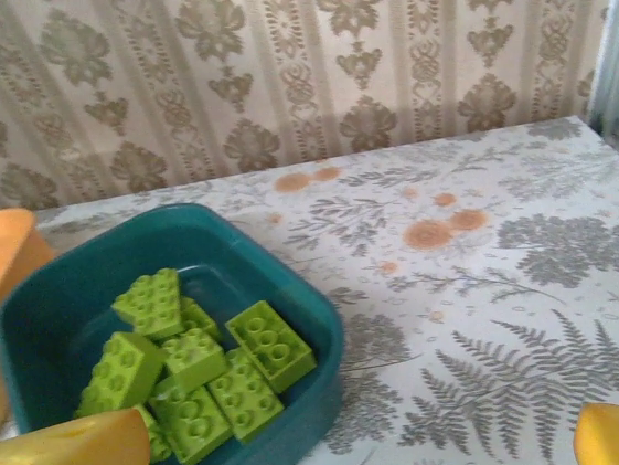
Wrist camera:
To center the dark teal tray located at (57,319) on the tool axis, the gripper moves 9.1 in to the left and 4.2 in down.
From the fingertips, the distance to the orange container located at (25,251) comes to 15.1 in.
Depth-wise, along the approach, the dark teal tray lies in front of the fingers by 8.4 in.
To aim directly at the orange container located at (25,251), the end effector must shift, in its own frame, down.
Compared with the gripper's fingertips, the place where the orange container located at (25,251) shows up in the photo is higher.
